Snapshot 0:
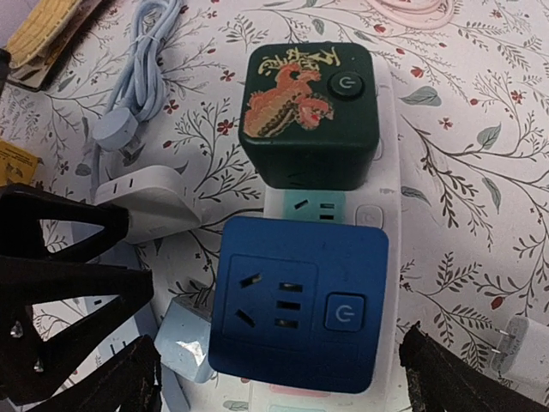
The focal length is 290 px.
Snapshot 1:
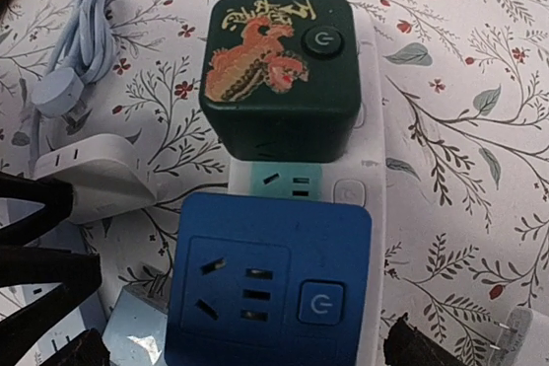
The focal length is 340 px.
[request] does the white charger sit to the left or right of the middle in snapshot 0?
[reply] right
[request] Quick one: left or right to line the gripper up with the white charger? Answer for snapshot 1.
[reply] right
